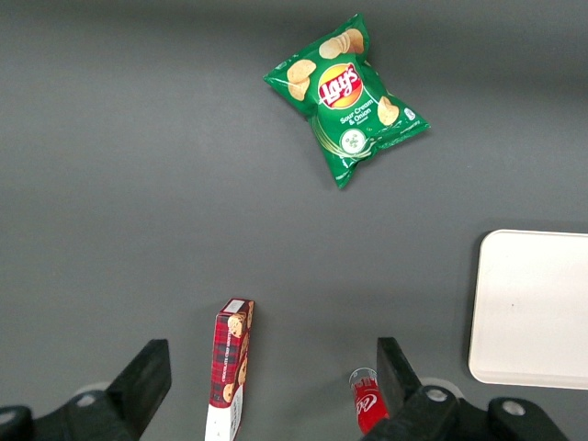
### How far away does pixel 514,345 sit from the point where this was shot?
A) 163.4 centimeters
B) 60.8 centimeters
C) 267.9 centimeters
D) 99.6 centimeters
B

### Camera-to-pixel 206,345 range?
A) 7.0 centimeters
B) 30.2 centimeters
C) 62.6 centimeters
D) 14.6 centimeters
C

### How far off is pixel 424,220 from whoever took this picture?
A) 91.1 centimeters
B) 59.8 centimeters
B

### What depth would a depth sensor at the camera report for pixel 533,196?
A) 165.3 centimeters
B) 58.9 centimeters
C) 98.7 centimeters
B

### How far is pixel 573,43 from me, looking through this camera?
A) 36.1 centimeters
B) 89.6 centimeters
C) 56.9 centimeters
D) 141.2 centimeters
C

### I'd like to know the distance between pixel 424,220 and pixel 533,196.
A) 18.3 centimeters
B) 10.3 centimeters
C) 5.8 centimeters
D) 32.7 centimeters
A

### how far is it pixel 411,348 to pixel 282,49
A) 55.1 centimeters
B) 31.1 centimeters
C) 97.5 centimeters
A

